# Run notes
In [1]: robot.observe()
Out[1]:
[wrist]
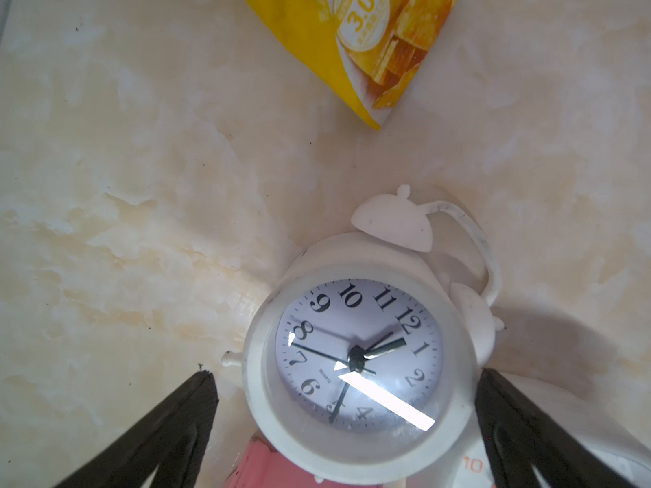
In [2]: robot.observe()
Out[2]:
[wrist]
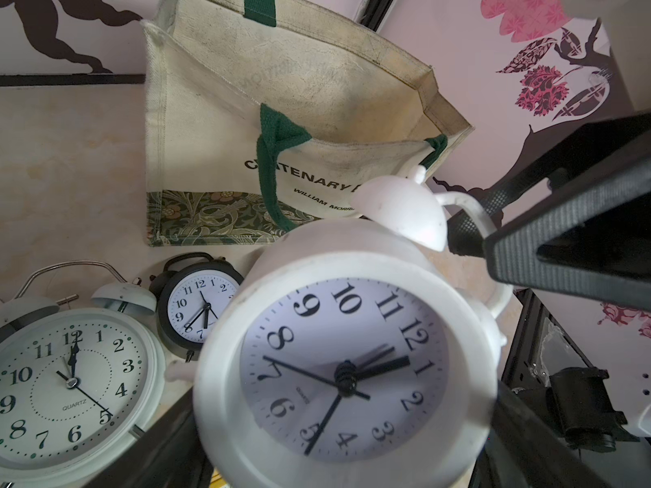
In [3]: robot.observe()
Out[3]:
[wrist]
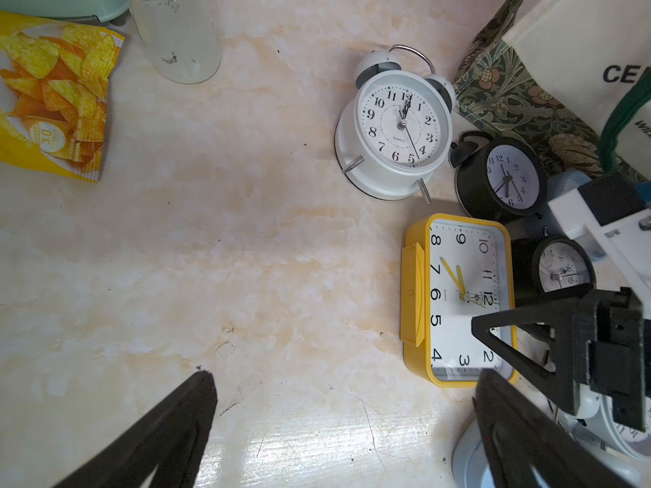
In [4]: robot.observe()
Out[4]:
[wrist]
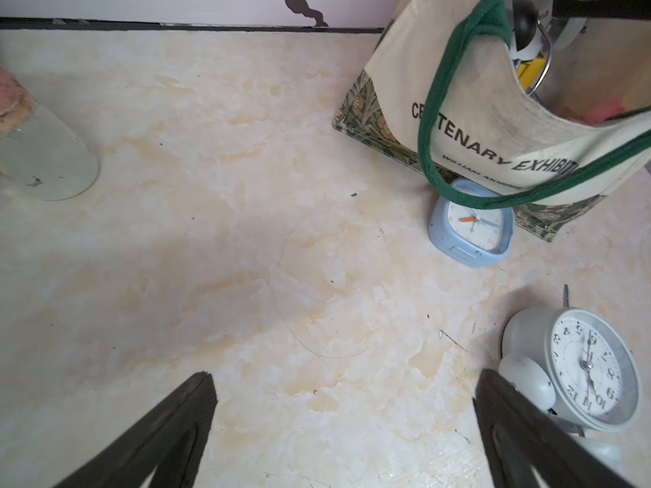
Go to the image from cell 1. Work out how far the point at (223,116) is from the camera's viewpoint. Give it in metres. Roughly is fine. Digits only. 0.13
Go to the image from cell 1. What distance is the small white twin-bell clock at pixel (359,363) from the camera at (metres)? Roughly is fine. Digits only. 0.11
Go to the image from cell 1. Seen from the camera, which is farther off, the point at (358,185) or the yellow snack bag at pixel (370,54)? point at (358,185)
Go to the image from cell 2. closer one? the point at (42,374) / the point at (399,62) point at (42,374)
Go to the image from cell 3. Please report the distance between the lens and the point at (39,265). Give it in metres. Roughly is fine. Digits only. 0.23
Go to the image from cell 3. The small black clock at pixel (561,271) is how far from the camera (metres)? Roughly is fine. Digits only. 0.28
